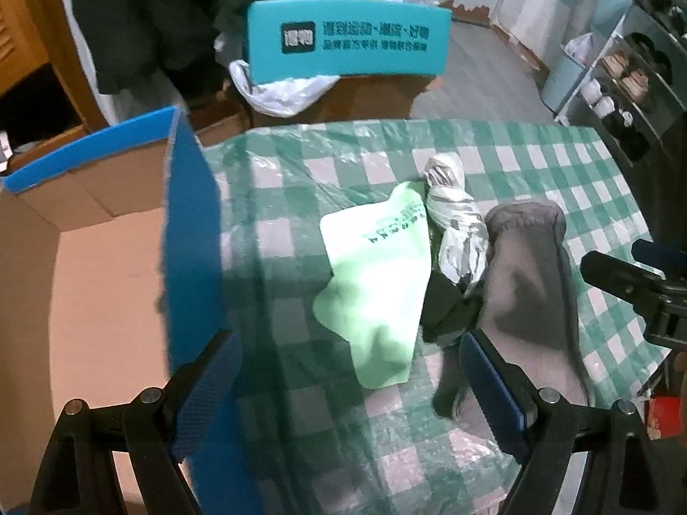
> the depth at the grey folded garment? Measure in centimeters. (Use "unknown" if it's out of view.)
approximately 20.8 cm
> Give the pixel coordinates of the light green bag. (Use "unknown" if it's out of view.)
376,286
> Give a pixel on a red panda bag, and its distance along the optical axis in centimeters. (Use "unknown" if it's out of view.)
unknown
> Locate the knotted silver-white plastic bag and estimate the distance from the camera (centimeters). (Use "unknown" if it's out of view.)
456,221, 24.8 cm
